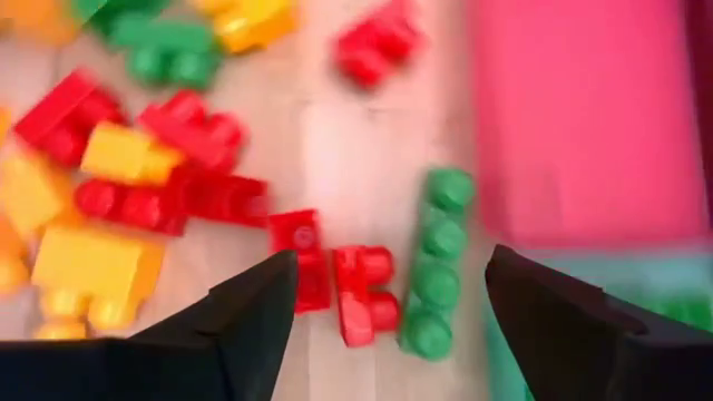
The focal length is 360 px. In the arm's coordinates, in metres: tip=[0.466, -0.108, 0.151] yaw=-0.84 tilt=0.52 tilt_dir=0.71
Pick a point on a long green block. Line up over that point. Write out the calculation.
Long green block: at (438, 262)
Spot straight below the gripper: (372, 262)
Gap right in the image ≈ 0.043 m
Gap up in the image ≈ 0.000 m
Image right, in the arm's axes = (cos(yaw), sin(yaw)) = (cos(-0.84), sin(-0.84)) = (0.667, -0.745)
Image up, in the arm's axes = (-sin(yaw), cos(yaw)) = (0.745, 0.667)
Move = gap right · image right + gap up · image up = 0.043 · (0.667, -0.745) + 0.000 · (0.745, 0.667) = (0.029, -0.032) m
New position = tip + move = (0.466, -0.108) + (0.029, -0.032) = (0.495, -0.140) m
Length of the move = √(0.029² + (-0.032)²) = 0.043 m
Already lined up (within 0.02 m)? 0.043 ≥ 0.02, so no
